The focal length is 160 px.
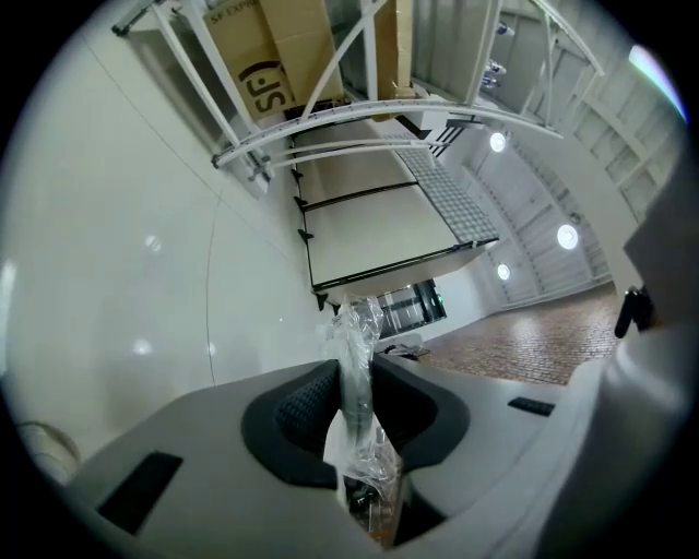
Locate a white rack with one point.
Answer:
(359, 110)

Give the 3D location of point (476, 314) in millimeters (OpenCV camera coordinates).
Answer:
(4449, 1417, 4950)

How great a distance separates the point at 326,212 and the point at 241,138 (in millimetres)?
1199

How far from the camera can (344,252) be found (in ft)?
4.440

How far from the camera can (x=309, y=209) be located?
161.1cm

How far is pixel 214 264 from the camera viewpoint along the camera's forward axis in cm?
37.8

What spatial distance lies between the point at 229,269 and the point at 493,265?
7603 mm

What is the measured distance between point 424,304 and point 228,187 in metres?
5.983

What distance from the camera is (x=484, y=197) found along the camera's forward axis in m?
4.515

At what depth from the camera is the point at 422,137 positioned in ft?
9.022

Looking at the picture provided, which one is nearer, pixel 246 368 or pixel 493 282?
pixel 246 368

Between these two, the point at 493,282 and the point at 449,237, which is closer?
the point at 449,237

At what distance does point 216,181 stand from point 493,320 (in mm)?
6180

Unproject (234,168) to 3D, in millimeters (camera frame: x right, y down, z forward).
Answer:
(-468, -427, 506)

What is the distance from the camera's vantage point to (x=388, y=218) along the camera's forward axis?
1447 millimetres

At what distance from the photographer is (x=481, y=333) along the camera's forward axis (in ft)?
11.031

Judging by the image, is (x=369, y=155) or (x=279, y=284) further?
(x=369, y=155)

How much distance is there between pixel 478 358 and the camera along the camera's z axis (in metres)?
2.107
